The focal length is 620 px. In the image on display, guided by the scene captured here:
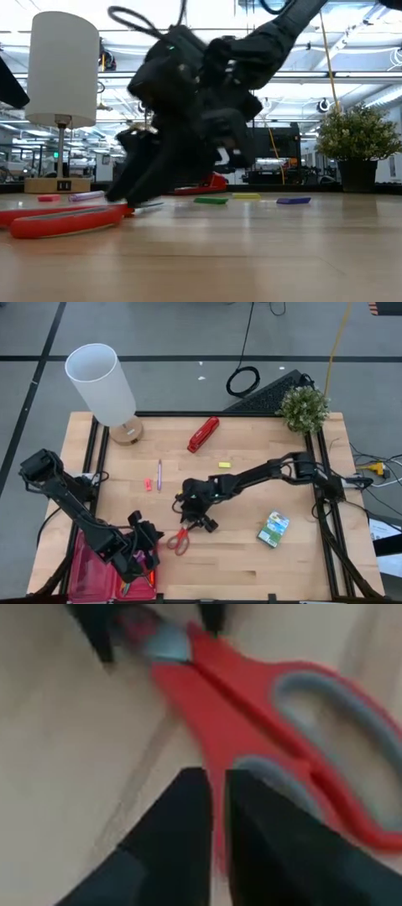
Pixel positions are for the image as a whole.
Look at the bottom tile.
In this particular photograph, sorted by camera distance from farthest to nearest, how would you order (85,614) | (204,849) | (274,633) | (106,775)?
(274,633) → (106,775) → (85,614) → (204,849)

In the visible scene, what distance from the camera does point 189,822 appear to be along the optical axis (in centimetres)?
8.5

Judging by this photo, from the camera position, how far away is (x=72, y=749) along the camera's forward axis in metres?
0.21

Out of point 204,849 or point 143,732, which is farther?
point 143,732

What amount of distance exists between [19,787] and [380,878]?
15.2cm

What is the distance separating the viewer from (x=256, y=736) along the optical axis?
0.20 meters

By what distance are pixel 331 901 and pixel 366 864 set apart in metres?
0.01

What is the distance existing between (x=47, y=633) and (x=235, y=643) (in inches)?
2.70

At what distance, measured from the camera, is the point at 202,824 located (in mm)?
85

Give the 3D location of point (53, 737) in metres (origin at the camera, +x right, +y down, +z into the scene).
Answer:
(-0.050, -0.006, 0.207)

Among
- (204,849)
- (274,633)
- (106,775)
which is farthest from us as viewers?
(274,633)

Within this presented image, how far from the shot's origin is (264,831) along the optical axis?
8.2cm

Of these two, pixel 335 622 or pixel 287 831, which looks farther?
pixel 335 622

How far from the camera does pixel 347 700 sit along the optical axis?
215 millimetres

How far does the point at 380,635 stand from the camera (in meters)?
0.23

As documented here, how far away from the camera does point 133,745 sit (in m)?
0.21

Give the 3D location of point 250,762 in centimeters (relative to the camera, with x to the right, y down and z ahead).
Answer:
(1.5, 0.2, 20.1)

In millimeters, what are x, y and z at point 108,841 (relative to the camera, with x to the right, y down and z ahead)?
(-29, 27, 197)

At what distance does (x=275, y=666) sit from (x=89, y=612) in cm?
6.9

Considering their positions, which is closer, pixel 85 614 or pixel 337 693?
pixel 85 614

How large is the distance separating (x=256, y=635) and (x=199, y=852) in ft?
0.53

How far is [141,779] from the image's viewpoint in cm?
20.5

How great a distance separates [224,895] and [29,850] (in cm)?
6.1
